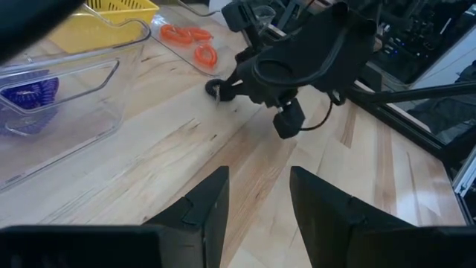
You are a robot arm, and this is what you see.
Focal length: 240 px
In gripper coordinates, the offset from the fingertips to the orange-red spring keychain at (205, 52) is 8 centimetres left, 5 centimetres up and 38 centimetres forward.
The sideways and vertical offset from the gripper's axis to the purple spring keychain at (30, 96) is 20 centimetres left and 2 centimetres up.
The along-axis distance from the fingertips to the purple spring keychain at (30, 96) works out to 12 centimetres.
